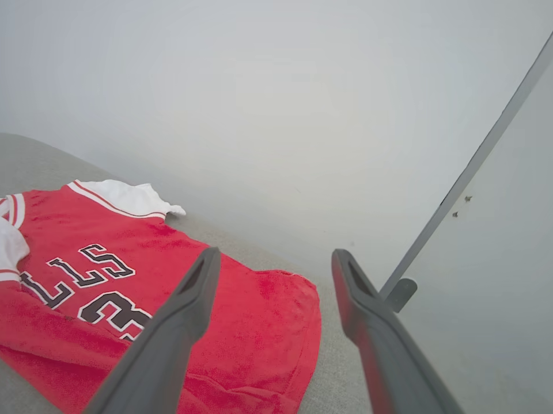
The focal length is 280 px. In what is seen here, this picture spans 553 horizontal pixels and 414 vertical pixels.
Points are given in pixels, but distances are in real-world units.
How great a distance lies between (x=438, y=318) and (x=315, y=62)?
58.6cm

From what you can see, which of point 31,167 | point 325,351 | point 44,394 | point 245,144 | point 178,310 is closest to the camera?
point 178,310

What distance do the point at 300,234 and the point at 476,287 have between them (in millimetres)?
366

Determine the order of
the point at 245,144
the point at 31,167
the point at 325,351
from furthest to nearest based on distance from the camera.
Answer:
the point at 245,144 → the point at 31,167 → the point at 325,351

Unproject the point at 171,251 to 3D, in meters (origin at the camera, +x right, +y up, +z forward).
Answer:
(-0.130, -0.056, 0.350)

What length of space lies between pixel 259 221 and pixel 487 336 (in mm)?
549

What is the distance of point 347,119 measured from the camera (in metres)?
0.476

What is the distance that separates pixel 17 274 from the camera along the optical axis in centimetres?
26.3

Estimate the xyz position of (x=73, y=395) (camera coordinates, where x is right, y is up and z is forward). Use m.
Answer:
(-0.153, -0.143, 0.206)

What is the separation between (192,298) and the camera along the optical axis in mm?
81

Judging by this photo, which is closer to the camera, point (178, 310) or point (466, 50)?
point (178, 310)

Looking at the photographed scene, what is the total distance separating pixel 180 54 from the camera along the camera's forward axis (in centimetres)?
53.9

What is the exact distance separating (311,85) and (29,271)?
45.5 cm

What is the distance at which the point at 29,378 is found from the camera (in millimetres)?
209

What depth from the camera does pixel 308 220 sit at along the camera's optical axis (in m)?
0.603

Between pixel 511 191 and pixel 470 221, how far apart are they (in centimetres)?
7.9

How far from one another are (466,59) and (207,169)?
50.4 centimetres

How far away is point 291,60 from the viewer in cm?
46.8

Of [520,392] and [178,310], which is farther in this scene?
[520,392]

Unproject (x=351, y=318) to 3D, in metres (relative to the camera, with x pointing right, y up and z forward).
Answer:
(0.022, -0.032, 0.082)

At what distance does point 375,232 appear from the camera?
21.77 inches

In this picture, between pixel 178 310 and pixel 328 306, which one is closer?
pixel 178 310

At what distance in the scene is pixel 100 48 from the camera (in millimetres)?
578
